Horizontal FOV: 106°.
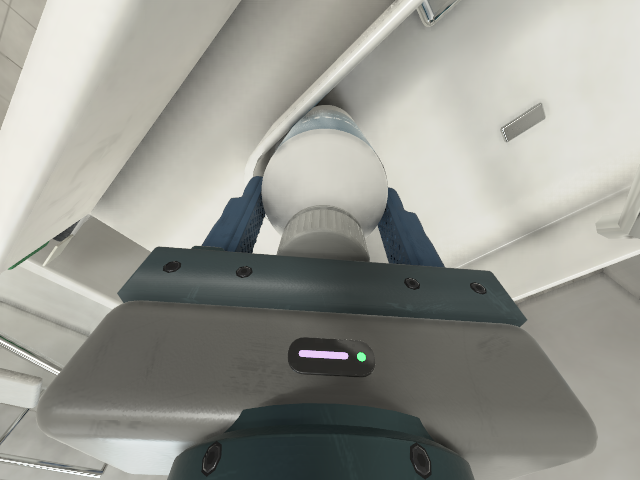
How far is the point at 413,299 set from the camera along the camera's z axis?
0.069m

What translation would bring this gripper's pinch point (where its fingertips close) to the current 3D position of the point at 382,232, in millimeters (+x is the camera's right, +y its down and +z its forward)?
(35, 25, -17)

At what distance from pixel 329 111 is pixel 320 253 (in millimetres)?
151

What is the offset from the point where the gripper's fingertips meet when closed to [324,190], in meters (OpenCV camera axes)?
(0.000, 0.008, -0.058)

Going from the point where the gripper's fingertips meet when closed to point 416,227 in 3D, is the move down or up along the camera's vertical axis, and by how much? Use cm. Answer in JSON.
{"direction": "down", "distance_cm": 2.3}

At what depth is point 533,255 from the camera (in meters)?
0.323

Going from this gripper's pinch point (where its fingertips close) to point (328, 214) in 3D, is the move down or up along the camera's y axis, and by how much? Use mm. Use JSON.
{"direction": "down", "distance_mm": 20}

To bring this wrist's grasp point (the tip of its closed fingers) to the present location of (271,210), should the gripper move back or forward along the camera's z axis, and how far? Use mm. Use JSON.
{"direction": "back", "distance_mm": 35}

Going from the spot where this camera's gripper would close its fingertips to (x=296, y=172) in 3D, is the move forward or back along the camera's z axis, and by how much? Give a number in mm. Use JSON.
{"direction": "back", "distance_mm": 50}

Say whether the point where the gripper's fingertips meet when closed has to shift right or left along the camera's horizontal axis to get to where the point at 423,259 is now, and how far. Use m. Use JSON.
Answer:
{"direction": "right", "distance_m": 0.041}

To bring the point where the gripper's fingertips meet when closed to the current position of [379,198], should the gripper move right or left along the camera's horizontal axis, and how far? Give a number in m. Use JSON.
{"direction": "right", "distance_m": 0.028}

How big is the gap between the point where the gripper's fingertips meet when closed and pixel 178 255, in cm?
10.4

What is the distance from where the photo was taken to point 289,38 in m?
0.224

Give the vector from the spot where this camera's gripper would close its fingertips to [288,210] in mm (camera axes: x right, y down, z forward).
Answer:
(-16, 16, -52)

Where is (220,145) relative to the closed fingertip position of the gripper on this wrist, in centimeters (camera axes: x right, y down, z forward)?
(-11.7, -8.0, 12.1)

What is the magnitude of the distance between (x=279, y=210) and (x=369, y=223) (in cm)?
4.5

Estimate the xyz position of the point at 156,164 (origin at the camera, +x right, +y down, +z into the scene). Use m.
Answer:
(-0.199, -0.092, 0.297)

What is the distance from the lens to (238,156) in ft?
0.952

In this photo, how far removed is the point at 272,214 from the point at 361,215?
0.152 feet

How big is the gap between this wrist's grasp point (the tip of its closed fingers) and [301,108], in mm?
72
